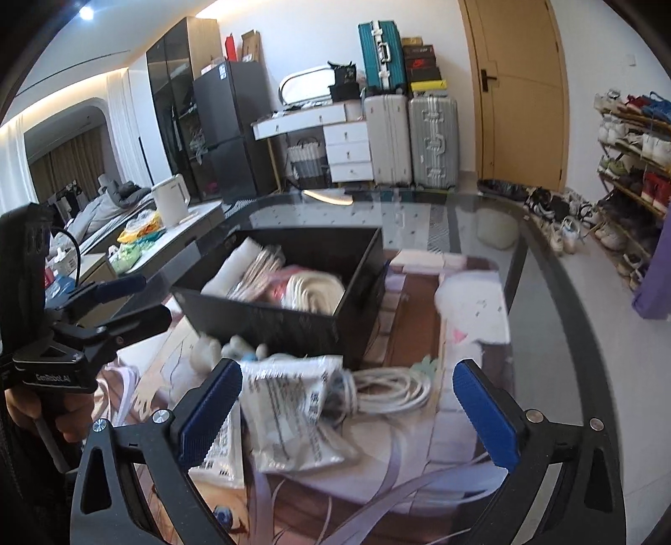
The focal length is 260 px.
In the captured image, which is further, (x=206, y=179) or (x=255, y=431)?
(x=206, y=179)

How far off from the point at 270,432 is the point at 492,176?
252.0 centimetres

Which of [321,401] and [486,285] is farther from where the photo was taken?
[486,285]

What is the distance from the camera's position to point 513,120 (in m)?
1.50

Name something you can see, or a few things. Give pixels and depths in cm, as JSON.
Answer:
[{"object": "black box", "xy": [293, 319], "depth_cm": 16.2}, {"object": "plastic packet", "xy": [289, 415], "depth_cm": 14.2}]

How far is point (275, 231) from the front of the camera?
0.27m

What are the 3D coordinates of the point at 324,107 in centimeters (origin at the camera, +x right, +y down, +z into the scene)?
(-17.9, -137.6, 157.0)

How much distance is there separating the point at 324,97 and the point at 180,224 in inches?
64.74

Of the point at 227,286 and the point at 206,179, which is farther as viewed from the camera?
the point at 206,179

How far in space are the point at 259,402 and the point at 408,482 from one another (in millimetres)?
107

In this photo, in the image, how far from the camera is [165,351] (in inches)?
9.39

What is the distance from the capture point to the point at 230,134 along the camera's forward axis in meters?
1.85

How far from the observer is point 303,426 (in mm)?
143

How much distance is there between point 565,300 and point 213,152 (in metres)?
2.77

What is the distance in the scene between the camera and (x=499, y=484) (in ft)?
0.35

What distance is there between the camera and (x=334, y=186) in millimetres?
2056

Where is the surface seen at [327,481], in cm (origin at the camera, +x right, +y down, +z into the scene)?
(-1.3, 12.3, 13.2)

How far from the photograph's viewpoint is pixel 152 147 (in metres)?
2.10
